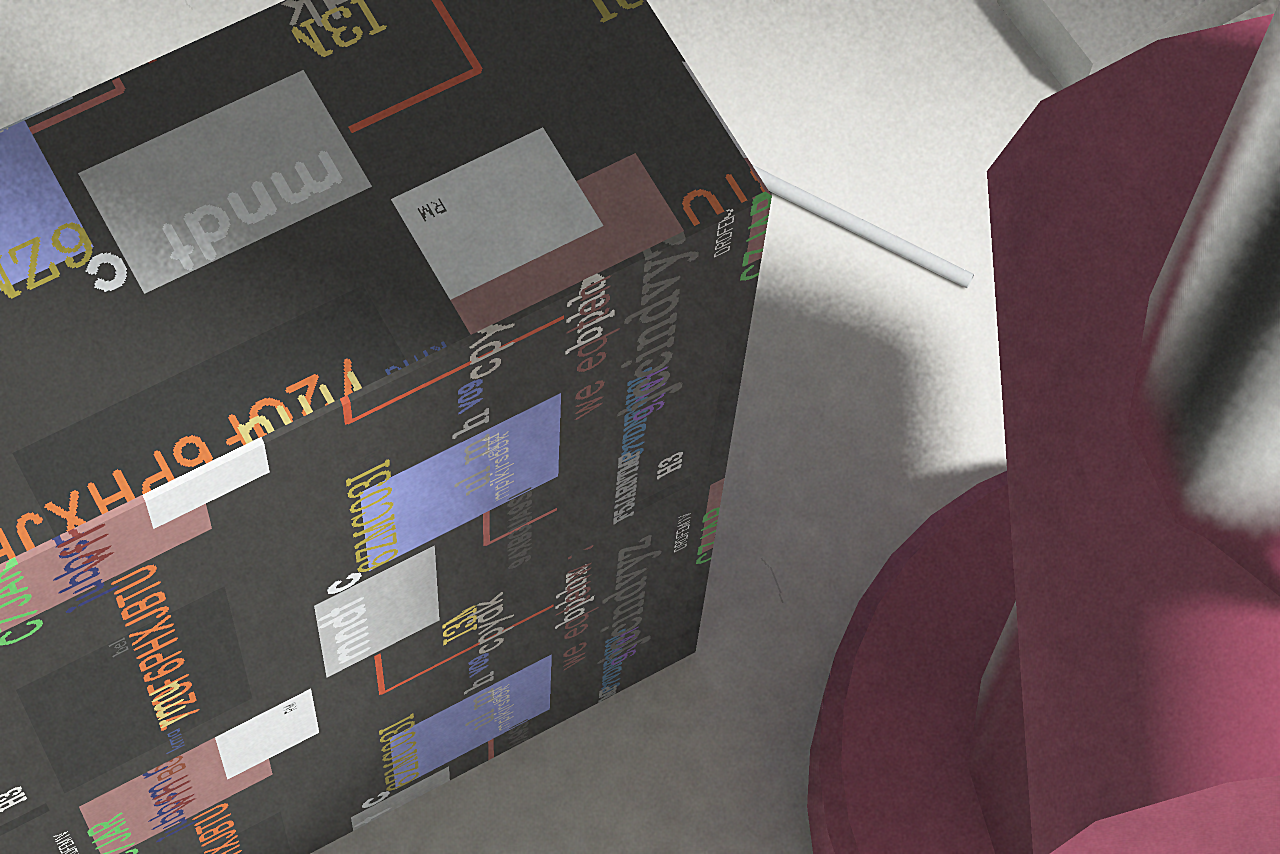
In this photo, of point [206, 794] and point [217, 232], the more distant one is point [206, 794].
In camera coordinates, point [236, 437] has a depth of 44.1 centimetres.
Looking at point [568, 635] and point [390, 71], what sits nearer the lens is point [390, 71].
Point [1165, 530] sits 44.0 centimetres from the camera.
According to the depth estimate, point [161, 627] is 48.2 centimetres from the camera.
